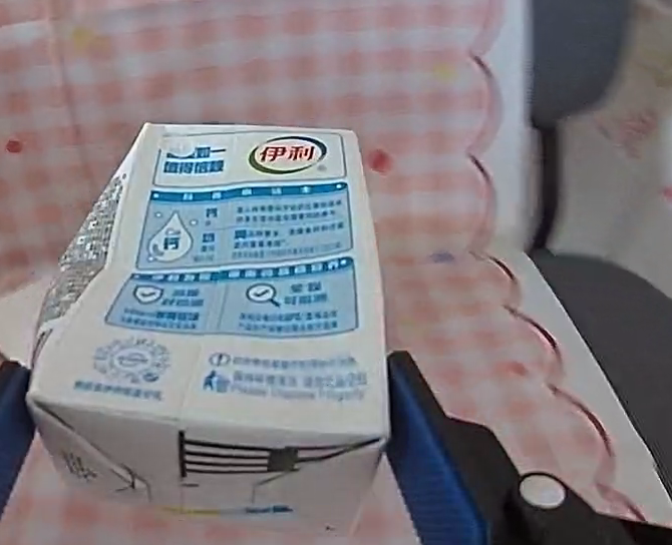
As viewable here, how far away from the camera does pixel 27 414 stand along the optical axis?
101 millimetres

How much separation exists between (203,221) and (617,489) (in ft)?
0.787

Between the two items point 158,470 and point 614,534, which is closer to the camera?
point 614,534

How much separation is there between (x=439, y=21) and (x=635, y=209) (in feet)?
1.356

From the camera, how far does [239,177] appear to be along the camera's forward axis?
0.531 ft

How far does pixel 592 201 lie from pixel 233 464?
718mm

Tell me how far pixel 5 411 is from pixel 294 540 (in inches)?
7.13

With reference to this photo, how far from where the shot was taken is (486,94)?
0.401 m

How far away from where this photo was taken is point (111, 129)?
361 mm

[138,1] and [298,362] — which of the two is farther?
[138,1]

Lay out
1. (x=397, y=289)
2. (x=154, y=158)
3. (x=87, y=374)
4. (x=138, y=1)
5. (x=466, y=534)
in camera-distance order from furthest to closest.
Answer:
(x=397, y=289)
(x=138, y=1)
(x=154, y=158)
(x=87, y=374)
(x=466, y=534)

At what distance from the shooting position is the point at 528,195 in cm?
44.5

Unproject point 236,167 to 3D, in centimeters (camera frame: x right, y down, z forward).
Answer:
(-2.7, -2.8, 16.5)

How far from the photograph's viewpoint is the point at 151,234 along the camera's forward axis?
14.4 centimetres

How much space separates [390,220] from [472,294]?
0.080 meters

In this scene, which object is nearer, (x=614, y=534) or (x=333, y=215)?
(x=614, y=534)

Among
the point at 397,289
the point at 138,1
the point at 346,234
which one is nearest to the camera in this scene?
the point at 346,234

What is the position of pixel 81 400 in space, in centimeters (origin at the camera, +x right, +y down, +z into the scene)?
(-4.4, 2.3, 10.1)

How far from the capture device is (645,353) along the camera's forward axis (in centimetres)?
34.4

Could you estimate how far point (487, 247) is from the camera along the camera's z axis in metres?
0.443

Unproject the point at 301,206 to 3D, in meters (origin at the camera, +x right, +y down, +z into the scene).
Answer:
(-0.008, -0.016, 0.153)

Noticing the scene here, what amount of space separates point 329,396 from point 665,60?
0.625m

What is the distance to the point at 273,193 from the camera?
0.157 m
